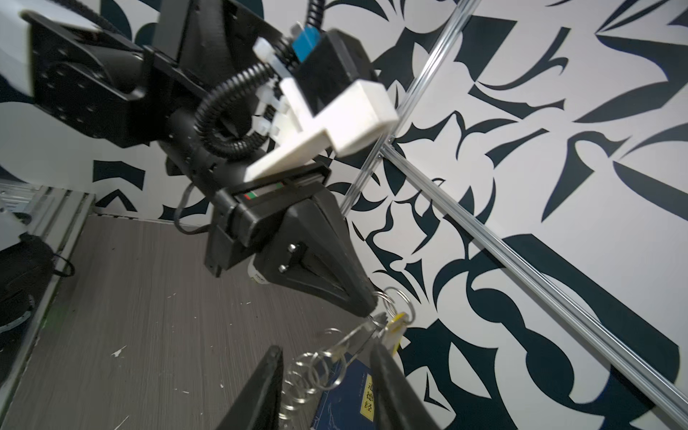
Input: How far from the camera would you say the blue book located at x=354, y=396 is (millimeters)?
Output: 534 millimeters
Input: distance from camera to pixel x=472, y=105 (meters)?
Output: 0.660 meters
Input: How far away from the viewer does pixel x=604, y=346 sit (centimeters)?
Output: 41.4 centimeters
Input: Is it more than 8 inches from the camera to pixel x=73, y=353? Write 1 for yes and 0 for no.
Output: 1
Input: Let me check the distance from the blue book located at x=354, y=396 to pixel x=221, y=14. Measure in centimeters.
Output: 63.4 centimeters
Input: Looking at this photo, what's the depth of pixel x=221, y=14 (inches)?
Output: 5.7 inches
